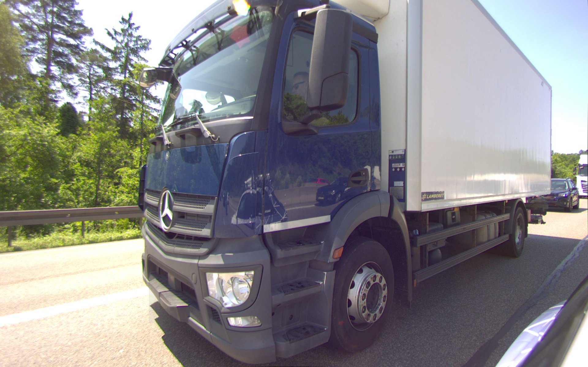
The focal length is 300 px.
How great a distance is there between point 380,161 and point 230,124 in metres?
1.46

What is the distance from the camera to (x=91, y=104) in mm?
16884

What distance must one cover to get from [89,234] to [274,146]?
7.74 m

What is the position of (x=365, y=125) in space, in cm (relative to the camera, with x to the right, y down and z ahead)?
(68, -47, 275)

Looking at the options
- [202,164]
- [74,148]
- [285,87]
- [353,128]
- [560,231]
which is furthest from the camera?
[74,148]

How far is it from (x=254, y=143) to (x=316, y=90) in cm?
57

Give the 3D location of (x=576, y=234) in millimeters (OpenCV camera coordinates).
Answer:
(8078, 1471, 8561)

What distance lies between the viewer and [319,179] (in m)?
2.35

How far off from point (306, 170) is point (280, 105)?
50cm

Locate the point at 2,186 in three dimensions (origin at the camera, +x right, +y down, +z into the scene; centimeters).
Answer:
(-1174, 26, 1240)

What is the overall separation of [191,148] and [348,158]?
1.35 meters

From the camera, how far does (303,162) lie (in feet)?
7.45

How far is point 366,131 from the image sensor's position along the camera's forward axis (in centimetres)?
275

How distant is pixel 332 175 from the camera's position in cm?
246

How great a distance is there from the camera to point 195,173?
2.52 m

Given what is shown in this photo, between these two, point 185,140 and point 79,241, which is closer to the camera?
point 185,140

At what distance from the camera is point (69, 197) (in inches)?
587

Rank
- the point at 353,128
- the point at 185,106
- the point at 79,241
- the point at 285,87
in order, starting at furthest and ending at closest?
the point at 79,241, the point at 185,106, the point at 353,128, the point at 285,87

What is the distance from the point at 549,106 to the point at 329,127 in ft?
26.9

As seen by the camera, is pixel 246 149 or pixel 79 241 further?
pixel 79 241

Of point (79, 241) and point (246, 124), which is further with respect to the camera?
point (79, 241)

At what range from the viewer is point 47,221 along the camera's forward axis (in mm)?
6813

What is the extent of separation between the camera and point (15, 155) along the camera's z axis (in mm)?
13039
